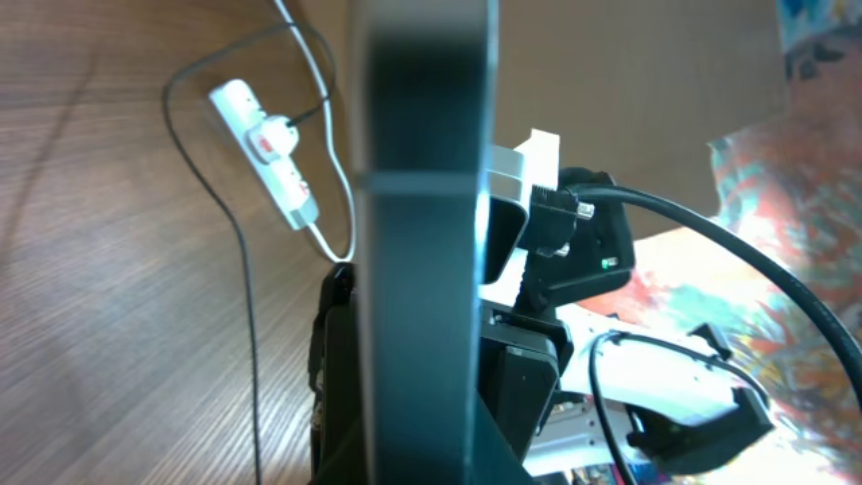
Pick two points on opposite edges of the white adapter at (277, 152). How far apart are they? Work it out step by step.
Real span ~ 20.6 cm
Opposite edges: (232, 80), (317, 217)
Span in pixels = sqrt((317 - 232)**2 + (217 - 80)**2) = 161 px
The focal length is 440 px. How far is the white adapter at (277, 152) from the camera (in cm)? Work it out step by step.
Distance = focal length * real span / span in pixels = 440 * 20.6 / 161 = 56.3 cm
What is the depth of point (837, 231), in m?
2.264
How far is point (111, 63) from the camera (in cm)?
40.5
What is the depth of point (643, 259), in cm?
250.1
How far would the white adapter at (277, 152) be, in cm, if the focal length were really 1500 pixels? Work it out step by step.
Distance = focal length * real span / span in pixels = 1500 * 20.6 / 161 = 191.9 cm
